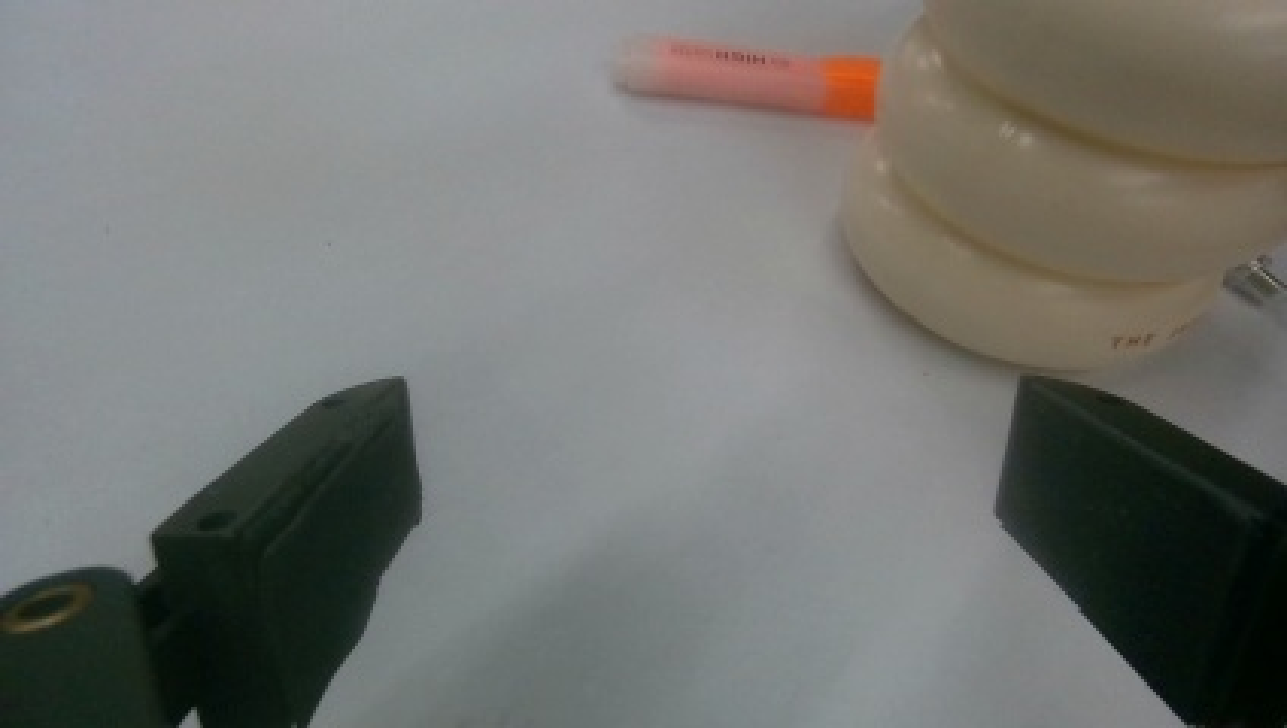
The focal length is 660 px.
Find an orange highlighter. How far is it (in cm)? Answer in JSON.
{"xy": [745, 71], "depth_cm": 24.9}
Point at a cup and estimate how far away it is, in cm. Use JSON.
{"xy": [1063, 195], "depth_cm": 13.8}
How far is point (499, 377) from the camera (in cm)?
16.9
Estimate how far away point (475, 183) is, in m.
0.22
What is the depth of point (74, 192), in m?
0.20
